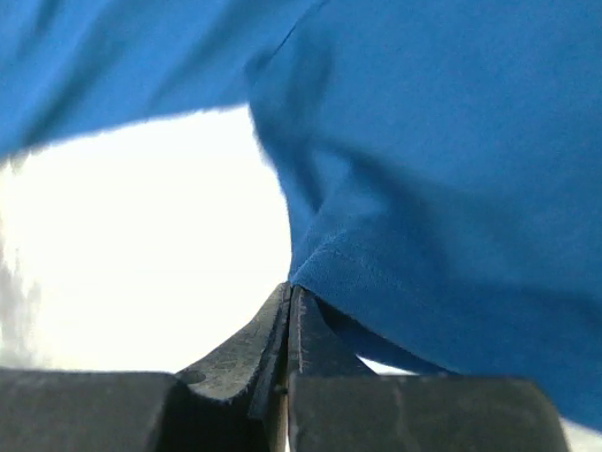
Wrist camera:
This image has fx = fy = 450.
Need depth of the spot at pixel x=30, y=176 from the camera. roughly 0.336 metres
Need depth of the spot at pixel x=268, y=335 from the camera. roughly 0.098 metres
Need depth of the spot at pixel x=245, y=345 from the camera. roughly 0.092 metres
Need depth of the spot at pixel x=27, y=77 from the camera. roughly 0.303 metres
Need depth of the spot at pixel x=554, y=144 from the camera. roughly 0.145 metres
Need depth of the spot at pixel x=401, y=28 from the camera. roughly 0.164 metres
